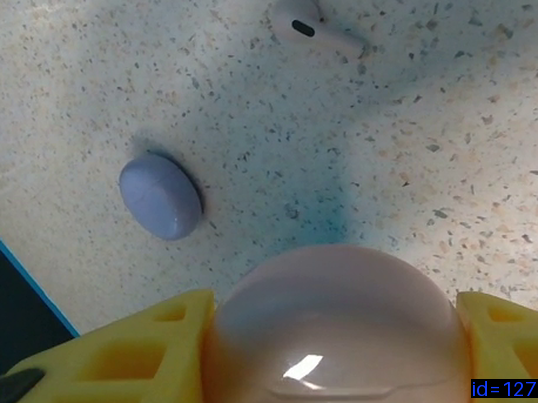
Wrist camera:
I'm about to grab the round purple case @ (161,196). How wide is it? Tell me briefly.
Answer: Best guess: 4.7 centimetres.
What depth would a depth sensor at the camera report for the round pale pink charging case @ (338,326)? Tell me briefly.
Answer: I'd estimate 7.3 centimetres.
